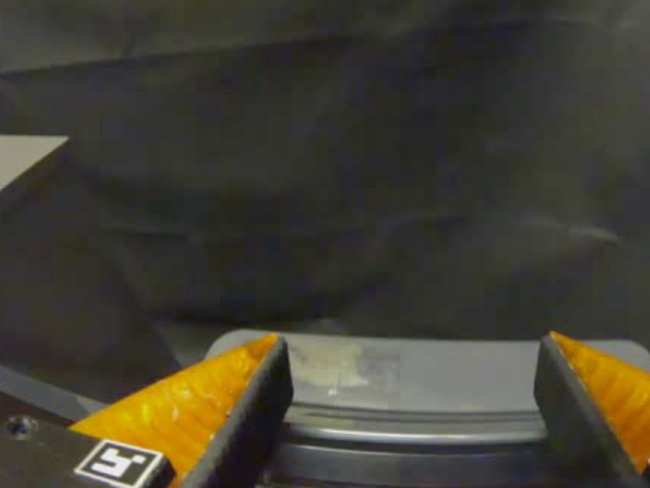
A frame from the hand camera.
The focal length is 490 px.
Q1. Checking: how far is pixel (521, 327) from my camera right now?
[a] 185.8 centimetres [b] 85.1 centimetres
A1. [b]

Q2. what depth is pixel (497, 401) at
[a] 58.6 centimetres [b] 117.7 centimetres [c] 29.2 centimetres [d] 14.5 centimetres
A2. [c]

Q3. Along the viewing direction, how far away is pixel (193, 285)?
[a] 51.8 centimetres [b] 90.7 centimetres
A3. [b]

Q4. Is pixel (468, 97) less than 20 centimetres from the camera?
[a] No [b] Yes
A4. [a]

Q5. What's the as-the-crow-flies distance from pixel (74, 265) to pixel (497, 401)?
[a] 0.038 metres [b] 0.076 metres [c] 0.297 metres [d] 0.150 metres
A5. [c]

